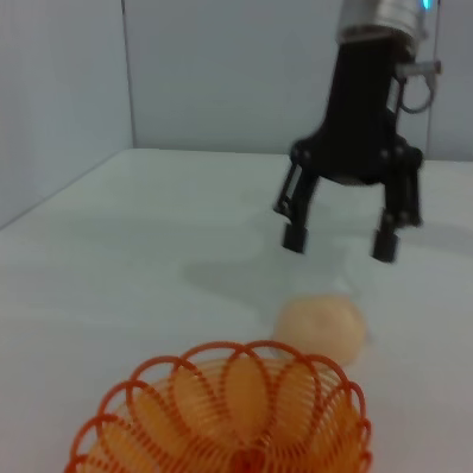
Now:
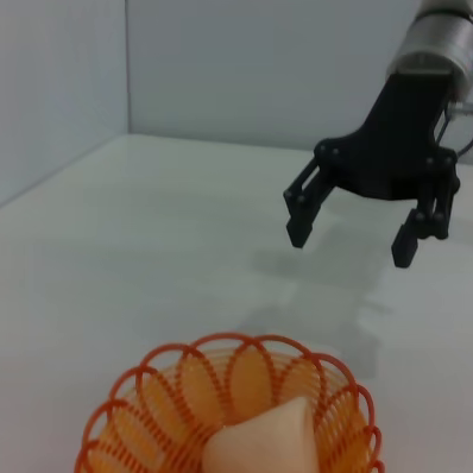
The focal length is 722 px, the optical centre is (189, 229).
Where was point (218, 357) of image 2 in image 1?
[210, 367]
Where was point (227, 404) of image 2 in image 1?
[224, 415]
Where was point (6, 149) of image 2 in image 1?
[6, 169]
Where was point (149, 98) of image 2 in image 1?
[149, 110]
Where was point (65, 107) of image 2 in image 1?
[65, 125]
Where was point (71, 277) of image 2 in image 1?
[72, 293]
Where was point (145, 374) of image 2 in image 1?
[136, 389]
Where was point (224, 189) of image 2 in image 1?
[225, 197]
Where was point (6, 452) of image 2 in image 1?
[4, 472]
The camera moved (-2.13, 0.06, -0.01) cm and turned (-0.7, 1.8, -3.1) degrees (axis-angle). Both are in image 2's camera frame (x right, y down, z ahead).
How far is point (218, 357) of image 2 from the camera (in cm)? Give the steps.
In image 1: (210, 367)
Lens distortion: small
With the camera's turn undone = (210, 367) rotated by (0.7, -1.8, 3.1) degrees = (180, 358)
Shift in x = 180 − 218 = -38 px
Pixels from centre = 180 − 189 = -9 px
Depth = (focal length × move right − pixels from centre × move ahead) / shift = (722 × (-2.13) − (-9) × (-0.01)) / (-38) = (-1537.86 − 0.09) / (-38) = -1537.95 / (-38) = 40.5 cm
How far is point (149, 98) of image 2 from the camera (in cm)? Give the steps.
In image 1: (149, 110)
Lens distortion: small
With the camera's turn undone = (149, 110) rotated by (0.7, -1.8, 3.1) degrees = (133, 98)
Shift in x = 133 − 149 = -16 px
Pixels from centre = 133 − 189 = -56 px
Depth = (focal length × move right − pixels from centre × move ahead) / shift = (722 × (-2.13) − (-56) × (-0.01)) / (-16) = (-1537.86 − 0.56) / (-16) = -1538.42 / (-16) = 96.2 cm
